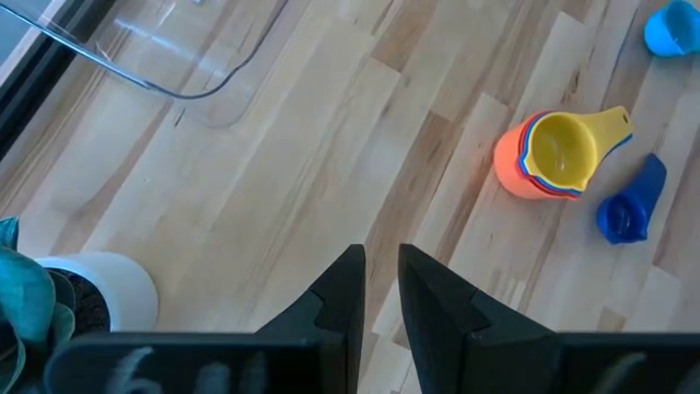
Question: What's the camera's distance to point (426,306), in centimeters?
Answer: 7.9cm, roughly.

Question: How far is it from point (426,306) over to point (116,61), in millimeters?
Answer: I'd say 378mm.

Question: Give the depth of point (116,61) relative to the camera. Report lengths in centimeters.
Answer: About 32.9cm.

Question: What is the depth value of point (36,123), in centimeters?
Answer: It's roughly 31.3cm from the lens.

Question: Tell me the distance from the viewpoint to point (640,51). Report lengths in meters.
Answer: Its depth is about 0.430m.

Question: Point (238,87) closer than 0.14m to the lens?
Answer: no

